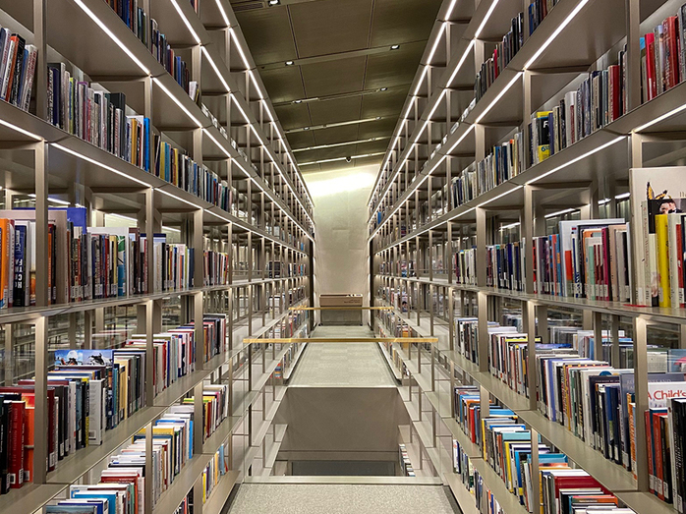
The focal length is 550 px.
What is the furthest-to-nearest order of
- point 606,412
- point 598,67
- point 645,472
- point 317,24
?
point 317,24
point 598,67
point 606,412
point 645,472

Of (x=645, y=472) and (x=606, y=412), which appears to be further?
(x=606, y=412)

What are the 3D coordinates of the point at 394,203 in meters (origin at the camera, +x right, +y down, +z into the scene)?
(0.80, -0.83, 8.64)

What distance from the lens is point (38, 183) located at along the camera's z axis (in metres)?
1.45

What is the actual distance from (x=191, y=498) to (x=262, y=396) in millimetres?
2481

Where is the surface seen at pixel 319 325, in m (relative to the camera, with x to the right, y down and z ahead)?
(-0.55, 1.60, 12.75)

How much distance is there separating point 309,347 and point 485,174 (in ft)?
20.4

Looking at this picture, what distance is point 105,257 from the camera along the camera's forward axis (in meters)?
2.00

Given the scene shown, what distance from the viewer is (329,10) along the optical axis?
5461mm

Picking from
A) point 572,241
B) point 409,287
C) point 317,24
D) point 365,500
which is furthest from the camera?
point 409,287

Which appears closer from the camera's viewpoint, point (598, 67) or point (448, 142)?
point (598, 67)

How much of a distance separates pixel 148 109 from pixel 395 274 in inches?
265

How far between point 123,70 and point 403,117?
5542 millimetres

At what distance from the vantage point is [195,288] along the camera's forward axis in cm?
324

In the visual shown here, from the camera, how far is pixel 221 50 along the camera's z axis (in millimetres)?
4512

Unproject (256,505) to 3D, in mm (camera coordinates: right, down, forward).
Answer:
(-603, 1719, 3748)

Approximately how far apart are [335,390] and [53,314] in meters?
6.36

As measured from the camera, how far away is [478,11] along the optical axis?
3.23m

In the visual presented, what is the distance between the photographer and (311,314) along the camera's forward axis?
11.7 metres

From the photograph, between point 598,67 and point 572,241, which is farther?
point 598,67

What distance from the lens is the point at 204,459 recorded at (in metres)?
3.17

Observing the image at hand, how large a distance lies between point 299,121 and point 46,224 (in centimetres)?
851

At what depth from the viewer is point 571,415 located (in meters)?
2.00
